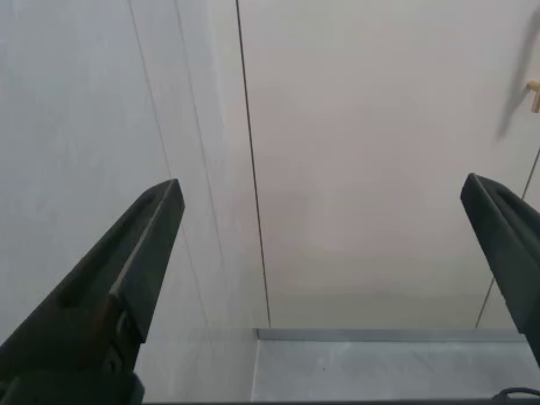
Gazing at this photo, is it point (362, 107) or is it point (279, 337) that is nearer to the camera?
point (362, 107)

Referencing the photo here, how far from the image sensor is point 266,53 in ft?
1.793

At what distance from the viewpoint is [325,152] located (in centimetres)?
64.1

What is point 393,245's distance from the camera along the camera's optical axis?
72.7 cm

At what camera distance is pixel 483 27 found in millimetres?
517

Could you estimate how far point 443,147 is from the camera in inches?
24.53

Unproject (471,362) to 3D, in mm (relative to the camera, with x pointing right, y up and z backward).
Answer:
(442, -350, -795)

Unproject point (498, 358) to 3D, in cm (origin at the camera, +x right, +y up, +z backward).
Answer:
(50.6, -34.6, -79.9)

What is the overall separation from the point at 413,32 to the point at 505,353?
725 millimetres

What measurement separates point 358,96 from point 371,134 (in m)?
0.069

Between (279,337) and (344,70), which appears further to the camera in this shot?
(279,337)

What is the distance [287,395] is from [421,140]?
1.801 feet

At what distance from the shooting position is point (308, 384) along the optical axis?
2.501ft

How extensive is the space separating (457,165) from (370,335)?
44.2 centimetres

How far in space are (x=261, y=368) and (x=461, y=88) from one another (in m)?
0.646

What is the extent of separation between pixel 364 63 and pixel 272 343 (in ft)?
1.989

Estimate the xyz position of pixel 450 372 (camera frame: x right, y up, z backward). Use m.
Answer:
(0.385, -0.362, -0.776)

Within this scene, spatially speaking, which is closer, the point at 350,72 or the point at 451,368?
the point at 350,72

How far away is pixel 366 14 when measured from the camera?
20.54 inches

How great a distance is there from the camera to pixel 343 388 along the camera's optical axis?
754mm

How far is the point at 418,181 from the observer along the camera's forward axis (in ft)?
2.168
